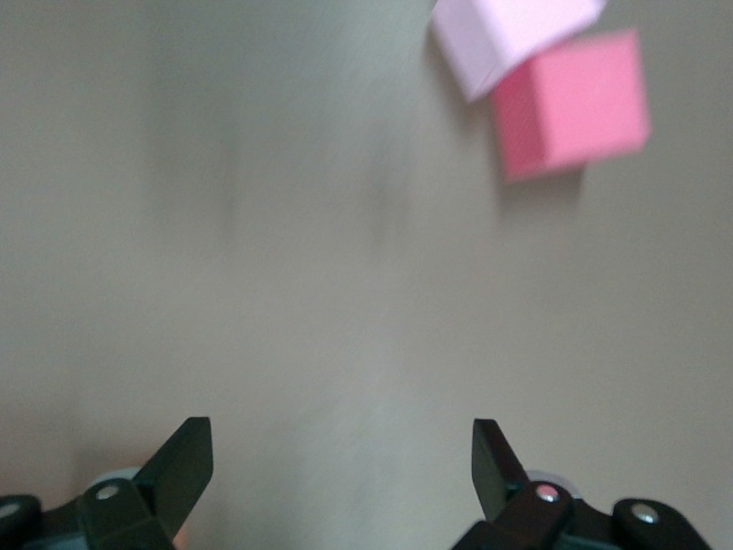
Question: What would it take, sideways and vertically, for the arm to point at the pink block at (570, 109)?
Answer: Right by 4.8 in and up by 5.9 in

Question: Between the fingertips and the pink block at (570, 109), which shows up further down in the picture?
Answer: The fingertips

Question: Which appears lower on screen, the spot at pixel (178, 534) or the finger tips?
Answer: The spot at pixel (178, 534)

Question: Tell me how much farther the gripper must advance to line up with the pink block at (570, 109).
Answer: 3.6 in

